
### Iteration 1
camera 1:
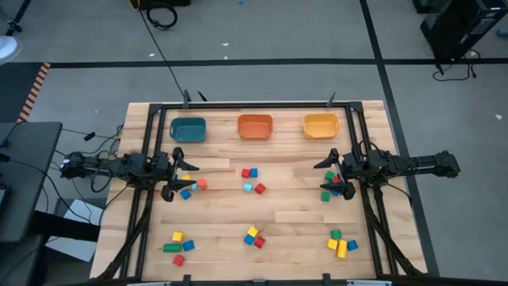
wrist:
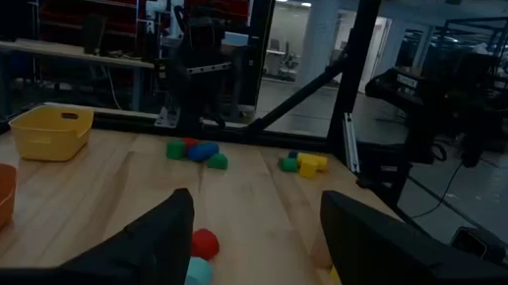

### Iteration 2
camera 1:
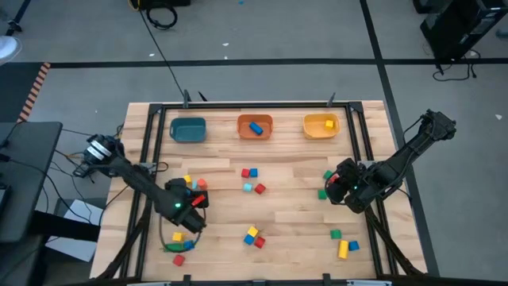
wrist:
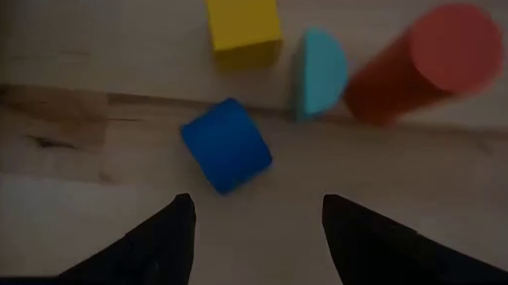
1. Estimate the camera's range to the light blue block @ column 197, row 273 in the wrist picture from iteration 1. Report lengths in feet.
1.0 feet.
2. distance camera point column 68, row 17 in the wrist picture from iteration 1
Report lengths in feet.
10.7 feet.
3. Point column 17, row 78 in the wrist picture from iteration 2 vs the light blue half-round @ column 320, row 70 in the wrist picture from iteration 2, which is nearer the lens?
The light blue half-round @ column 320, row 70 in the wrist picture from iteration 2.
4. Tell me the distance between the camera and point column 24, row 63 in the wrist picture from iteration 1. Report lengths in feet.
10.2 feet.
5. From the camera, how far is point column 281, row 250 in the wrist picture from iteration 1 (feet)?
1.3 feet.
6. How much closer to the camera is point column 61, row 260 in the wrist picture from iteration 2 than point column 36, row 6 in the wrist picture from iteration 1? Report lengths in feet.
9.9 feet.
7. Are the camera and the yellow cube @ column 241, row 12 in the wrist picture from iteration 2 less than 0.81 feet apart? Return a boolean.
True
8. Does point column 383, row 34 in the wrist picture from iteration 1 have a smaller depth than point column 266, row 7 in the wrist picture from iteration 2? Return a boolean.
False
